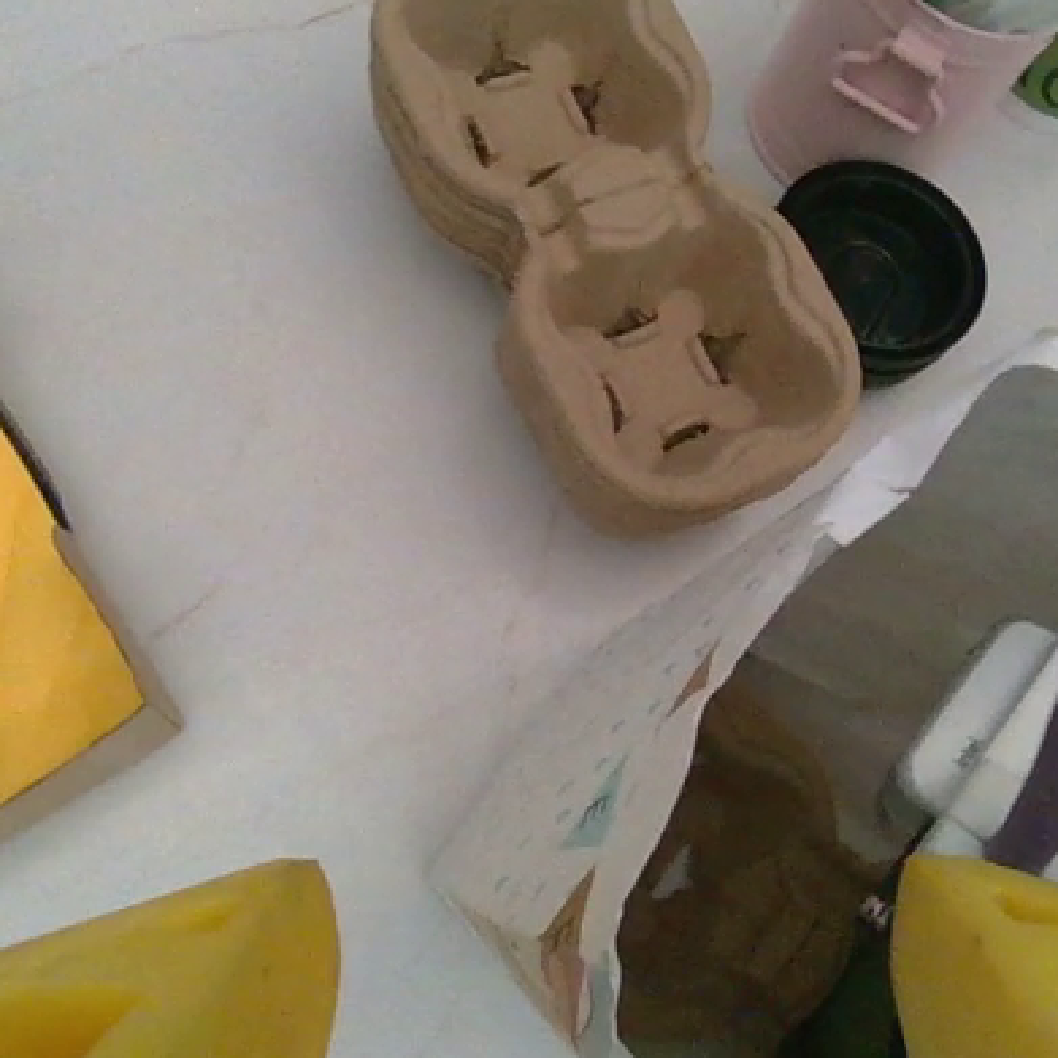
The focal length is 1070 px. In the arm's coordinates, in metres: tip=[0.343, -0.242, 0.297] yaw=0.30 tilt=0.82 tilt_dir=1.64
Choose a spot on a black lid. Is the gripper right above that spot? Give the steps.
Black lid: at (894, 247)
Spot straight below the gripper: (415, 909)
Gap right in the image ≈ 0.181 m
Gap up in the image ≈ 0.253 m
Image right, in the arm's axes = (cos(yaw), sin(yaw)) = (cos(0.30), sin(0.30)) = (0.955, 0.296)
Image up, in the arm's axes = (-sin(yaw), cos(yaw)) = (-0.296, 0.955)
Move = gap right * image right + gap up * image up = 0.181 * (0.955, 0.296) + 0.253 * (-0.296, 0.955) = (0.098, 0.295) m
Target = tip + move = (0.343, -0.242) + (0.098, 0.295) = (0.441, 0.053) m
Length of the move = sqrt(0.098^2 + 0.295^2) = 0.311 m
Lined up (within 0.02 m)? 0.311 >= 0.02, so no
